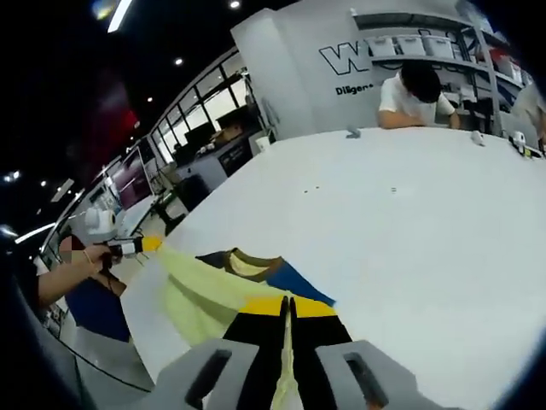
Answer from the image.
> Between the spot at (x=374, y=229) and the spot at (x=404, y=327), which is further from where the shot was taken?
the spot at (x=374, y=229)
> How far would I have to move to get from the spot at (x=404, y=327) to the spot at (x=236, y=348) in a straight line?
210 millimetres
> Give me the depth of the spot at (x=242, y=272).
311 millimetres
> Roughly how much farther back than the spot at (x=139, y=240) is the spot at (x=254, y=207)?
136 millimetres
